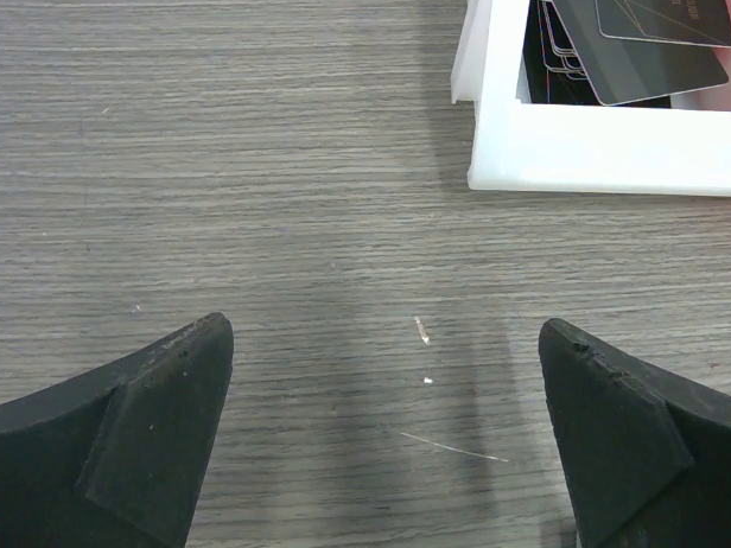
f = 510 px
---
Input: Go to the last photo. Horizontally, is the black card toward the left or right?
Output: right
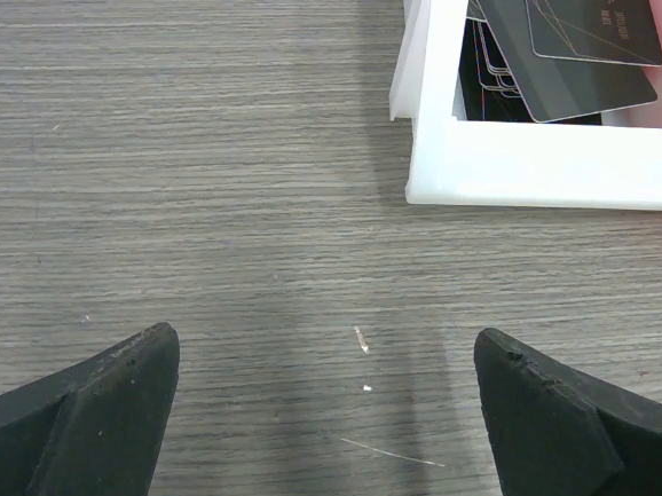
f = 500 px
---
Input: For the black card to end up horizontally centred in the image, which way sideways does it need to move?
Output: left
